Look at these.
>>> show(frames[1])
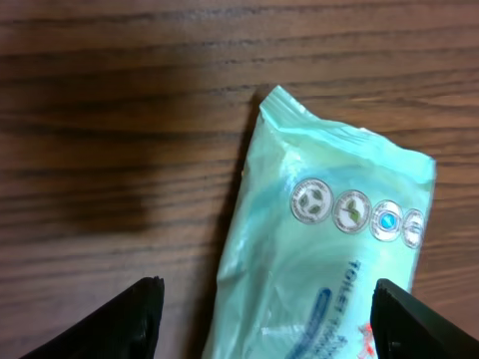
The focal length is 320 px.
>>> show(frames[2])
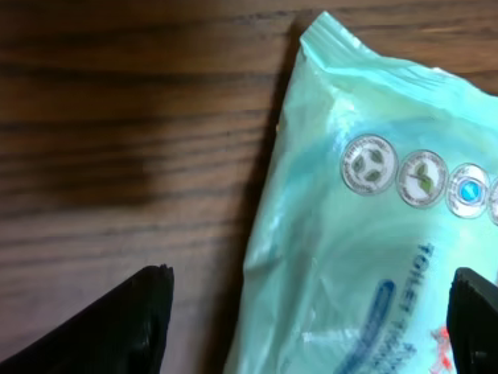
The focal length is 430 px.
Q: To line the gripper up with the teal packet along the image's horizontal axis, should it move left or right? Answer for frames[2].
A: right
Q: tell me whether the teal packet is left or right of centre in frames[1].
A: right
